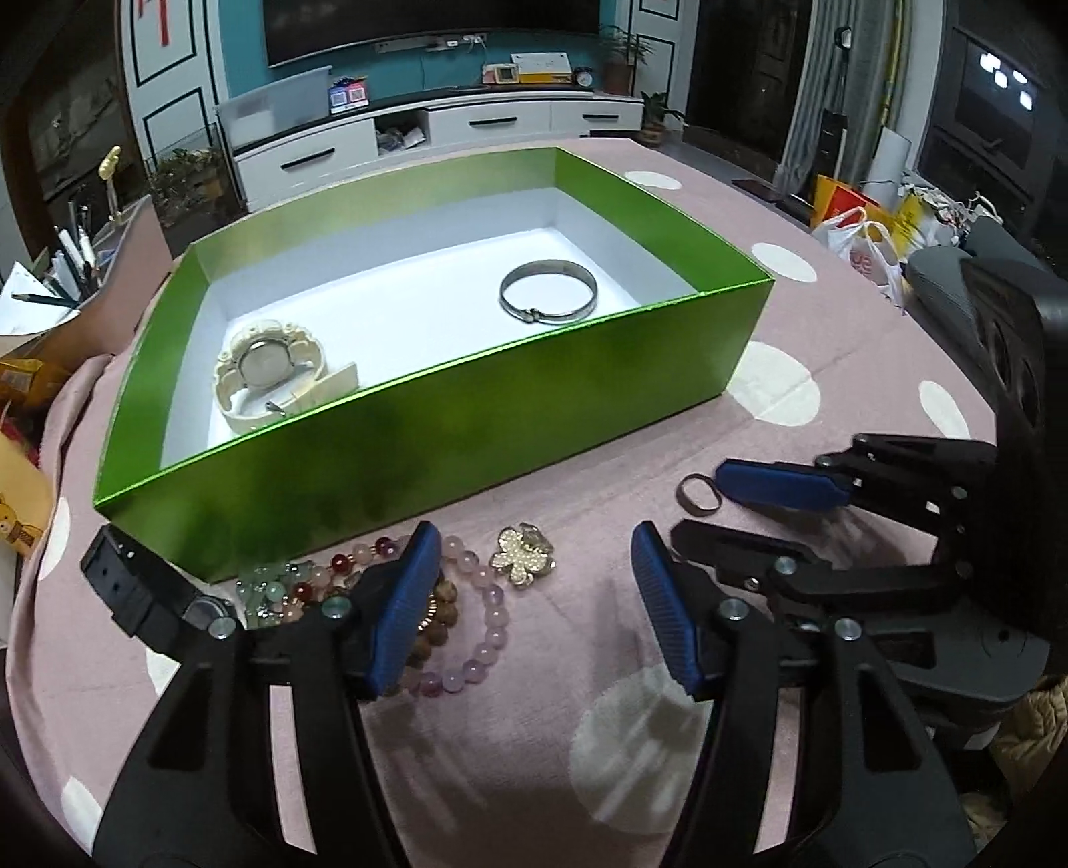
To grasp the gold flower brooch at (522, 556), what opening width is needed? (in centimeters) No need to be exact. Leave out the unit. 2
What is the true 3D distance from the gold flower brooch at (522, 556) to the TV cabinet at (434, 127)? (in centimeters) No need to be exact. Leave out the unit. 187
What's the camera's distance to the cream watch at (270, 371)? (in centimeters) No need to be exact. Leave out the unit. 19
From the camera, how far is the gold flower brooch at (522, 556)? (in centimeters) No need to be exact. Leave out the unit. 14
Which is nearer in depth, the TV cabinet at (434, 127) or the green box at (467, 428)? green box
